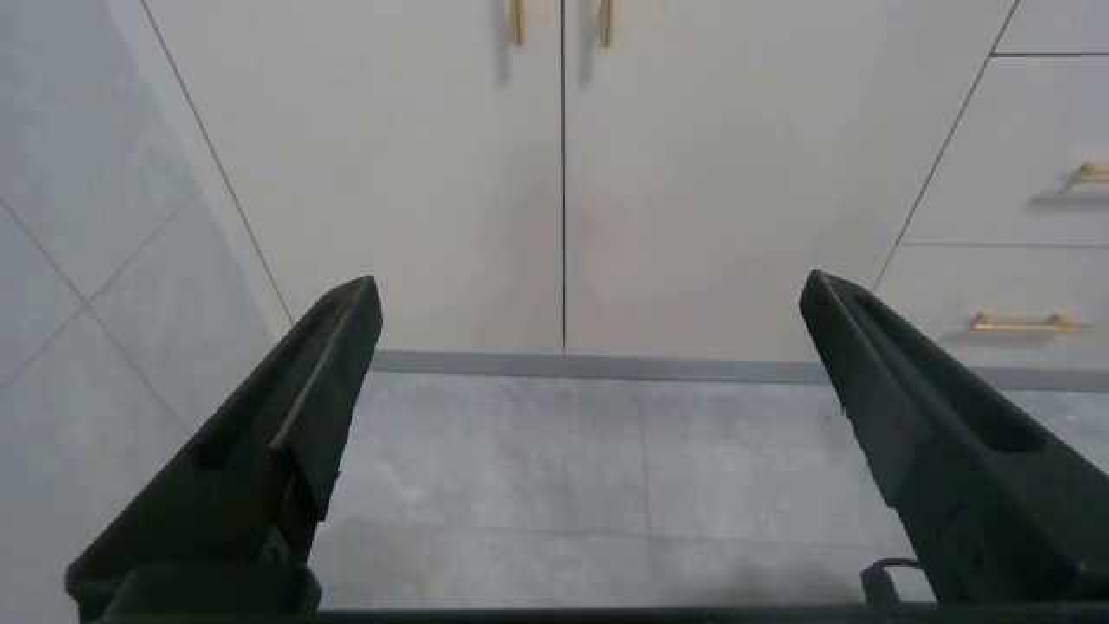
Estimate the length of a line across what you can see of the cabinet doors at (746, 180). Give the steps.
Real size ≈ 40.3 cm
Edges: (567, 180), (924, 180)
Size in pixels = 924 - 567 = 357 px
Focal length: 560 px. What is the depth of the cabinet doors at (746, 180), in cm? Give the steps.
Distance = focal length * real size / size in pixels = 560 * 40.3 / 357 = 63.2 cm
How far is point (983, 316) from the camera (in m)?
0.767
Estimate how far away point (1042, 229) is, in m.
0.662
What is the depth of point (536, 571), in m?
0.730
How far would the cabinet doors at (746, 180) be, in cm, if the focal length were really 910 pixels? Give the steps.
Distance = focal length * real size / size in pixels = 910 * 40.3 / 357 = 102.7 cm
